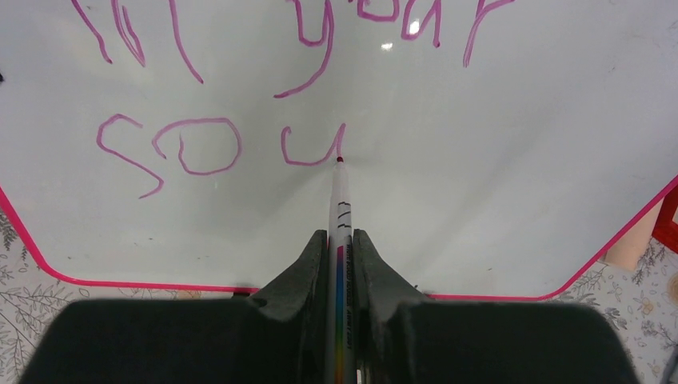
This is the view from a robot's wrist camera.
Give me the range from the camera to the surface at <540, 169>.
Options: 212 mm | 393 mm | 727 mm
-> 212 mm
I'm wondering how far the surface at <518, 70> is from the surface at <492, 132>.
Options: 35 mm | 68 mm
-> 35 mm
Where along the depth axis is the surface at <96, 223>, counting from the camera?
Options: 212 mm | 448 mm | 100 mm
-> 212 mm
